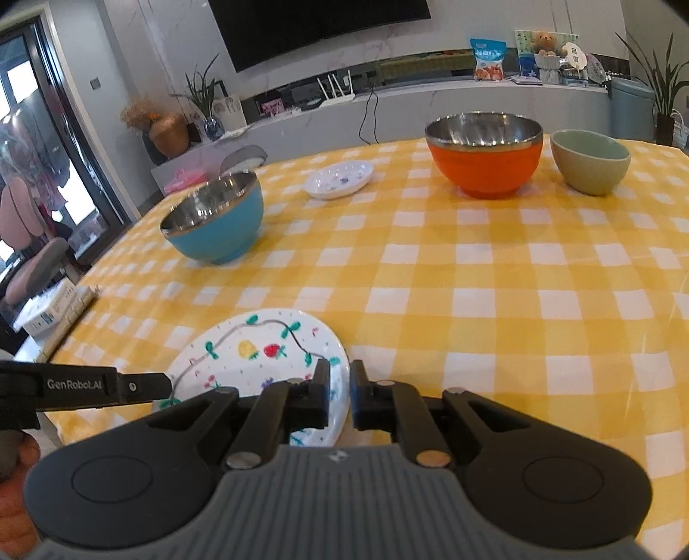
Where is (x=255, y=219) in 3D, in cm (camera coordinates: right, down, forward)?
(-8.8, -7.4, 32.6)

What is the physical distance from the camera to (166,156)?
6.587ft

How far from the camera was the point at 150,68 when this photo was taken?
1641mm

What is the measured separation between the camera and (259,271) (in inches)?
12.09

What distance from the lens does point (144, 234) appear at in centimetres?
54.0

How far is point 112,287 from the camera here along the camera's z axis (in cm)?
40.8

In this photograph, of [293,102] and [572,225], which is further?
[293,102]

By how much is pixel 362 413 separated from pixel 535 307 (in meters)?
0.155

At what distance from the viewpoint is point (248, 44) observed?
1387 millimetres

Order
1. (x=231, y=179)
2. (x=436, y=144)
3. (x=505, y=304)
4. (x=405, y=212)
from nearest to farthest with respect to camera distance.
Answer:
(x=505, y=304), (x=436, y=144), (x=405, y=212), (x=231, y=179)

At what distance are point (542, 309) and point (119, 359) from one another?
0.370 meters

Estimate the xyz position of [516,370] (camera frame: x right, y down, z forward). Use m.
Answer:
(0.099, 0.045, 0.157)

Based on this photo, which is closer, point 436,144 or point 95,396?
point 95,396

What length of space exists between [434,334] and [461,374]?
0.035m

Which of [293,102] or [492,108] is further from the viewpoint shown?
[293,102]

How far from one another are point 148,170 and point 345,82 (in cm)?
171.6

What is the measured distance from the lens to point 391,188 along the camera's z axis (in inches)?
13.96

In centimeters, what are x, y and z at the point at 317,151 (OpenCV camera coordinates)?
(-12.3, -74.8, 164.4)

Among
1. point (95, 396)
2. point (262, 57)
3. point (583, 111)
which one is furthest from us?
point (262, 57)

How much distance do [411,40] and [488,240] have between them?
162.3 cm

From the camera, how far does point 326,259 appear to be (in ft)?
0.938

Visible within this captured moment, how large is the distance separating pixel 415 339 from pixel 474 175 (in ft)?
0.542

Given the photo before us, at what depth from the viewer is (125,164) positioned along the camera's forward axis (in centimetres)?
198.3
